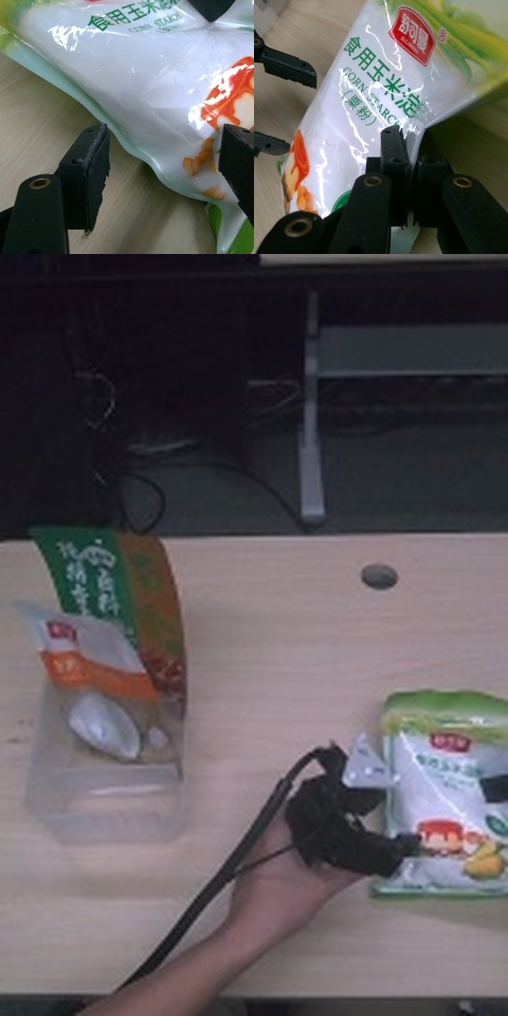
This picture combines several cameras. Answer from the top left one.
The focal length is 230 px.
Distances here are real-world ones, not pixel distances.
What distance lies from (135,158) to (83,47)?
0.246 ft

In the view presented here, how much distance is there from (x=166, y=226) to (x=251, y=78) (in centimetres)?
8.8

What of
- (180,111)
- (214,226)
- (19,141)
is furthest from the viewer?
(19,141)

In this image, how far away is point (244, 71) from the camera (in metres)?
0.089

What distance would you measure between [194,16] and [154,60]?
54 millimetres

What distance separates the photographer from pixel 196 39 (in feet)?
0.309

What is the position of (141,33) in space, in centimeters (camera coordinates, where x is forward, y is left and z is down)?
(9.5, -0.6, -3.9)

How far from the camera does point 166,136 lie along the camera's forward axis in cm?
9.0

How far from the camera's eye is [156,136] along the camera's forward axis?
0.302 ft

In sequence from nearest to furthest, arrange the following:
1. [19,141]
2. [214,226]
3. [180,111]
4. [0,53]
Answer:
[180,111] → [214,226] → [19,141] → [0,53]

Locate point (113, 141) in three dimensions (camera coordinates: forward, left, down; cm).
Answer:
(14.6, 0.8, 0.9)

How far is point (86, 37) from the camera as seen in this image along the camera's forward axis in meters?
0.095

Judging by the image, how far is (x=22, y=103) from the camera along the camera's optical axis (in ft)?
0.521

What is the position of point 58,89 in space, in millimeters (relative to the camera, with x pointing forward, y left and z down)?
(165, 48, -27)

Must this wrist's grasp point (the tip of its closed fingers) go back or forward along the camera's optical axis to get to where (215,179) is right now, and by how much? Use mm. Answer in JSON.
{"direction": "back", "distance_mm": 20}

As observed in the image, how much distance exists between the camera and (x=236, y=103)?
0.288 feet

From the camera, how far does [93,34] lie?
0.312 feet

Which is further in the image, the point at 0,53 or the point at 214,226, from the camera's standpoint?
the point at 0,53

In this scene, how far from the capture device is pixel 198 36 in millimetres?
95

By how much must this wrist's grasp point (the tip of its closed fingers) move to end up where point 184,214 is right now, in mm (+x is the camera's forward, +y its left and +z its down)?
(17, -14, 43)

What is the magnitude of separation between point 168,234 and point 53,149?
0.275 feet

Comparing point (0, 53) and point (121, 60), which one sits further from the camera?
point (0, 53)

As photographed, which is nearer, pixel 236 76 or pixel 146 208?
pixel 236 76

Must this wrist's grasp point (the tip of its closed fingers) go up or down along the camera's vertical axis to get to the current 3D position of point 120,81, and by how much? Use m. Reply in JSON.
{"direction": "up", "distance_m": 0.025}

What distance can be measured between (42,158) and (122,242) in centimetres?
6.7

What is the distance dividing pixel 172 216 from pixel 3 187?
0.316ft

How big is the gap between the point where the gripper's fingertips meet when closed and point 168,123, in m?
0.025
